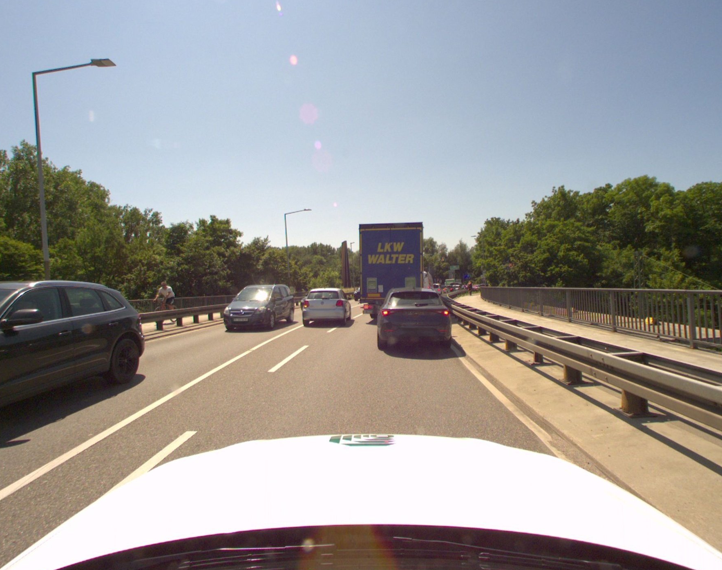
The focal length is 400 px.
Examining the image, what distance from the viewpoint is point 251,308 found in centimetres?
1396

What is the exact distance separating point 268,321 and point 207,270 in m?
22.8

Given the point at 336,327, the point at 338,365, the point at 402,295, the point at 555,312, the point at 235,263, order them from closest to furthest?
the point at 338,365 < the point at 402,295 < the point at 555,312 < the point at 336,327 < the point at 235,263

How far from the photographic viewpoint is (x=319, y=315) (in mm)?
14689

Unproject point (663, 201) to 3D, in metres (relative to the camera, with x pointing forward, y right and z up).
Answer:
(54.92, 41.32, 11.22)

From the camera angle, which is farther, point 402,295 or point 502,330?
point 402,295

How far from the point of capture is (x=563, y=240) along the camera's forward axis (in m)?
54.0

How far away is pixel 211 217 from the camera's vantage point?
128 ft

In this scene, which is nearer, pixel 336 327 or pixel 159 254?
pixel 336 327

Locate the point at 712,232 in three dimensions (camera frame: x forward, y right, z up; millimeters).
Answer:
(61860, 54030, 7889)

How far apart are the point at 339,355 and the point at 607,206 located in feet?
241

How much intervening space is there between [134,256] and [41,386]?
44.6 meters

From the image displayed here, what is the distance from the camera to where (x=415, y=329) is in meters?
8.60

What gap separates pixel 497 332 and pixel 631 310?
10.00ft

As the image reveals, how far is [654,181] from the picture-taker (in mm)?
60824

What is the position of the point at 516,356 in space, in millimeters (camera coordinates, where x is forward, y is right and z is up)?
(7294, 2819, -1294)

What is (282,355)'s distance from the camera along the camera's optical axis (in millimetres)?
8485

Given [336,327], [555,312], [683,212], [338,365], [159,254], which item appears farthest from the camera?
[683,212]

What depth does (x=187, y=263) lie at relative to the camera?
34547 millimetres

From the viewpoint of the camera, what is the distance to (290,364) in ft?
24.9

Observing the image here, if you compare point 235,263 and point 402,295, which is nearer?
point 402,295

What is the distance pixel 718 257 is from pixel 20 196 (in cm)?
9705

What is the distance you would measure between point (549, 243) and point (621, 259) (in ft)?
29.4
